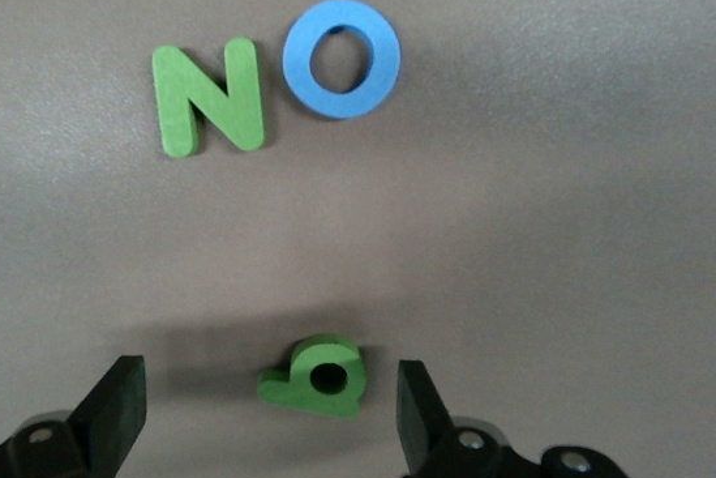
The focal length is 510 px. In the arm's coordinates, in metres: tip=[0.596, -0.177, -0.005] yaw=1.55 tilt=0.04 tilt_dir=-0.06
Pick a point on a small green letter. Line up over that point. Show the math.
Small green letter: pixel (317, 374)
Going straight down, the gripper lands at: (271, 390)
Error right in the picture ≈ 0.015 m
Error up in the picture ≈ 0.005 m
Picture right, in the arm's axes = (cos(yaw), sin(yaw)) = (cos(1.55), sin(1.55)) = (0.021, 1.000)
Picture up, in the arm's axes = (-sin(yaw), cos(yaw)) = (-1.000, 0.021)
Move = error right · picture right + error up · picture up = 0.015 · (0.021, 1.000) + 0.005 · (-1.000, 0.021) = (-0.005, 0.015) m
New position = tip + move = (0.596, -0.177) + (-0.005, 0.015) = (0.591, -0.162) m
Length of the move = √((-0.005)² + 0.015²) = 0.016 m
Lined up before moving (within 0.02 m)? 0.016 < 0.02, so yes
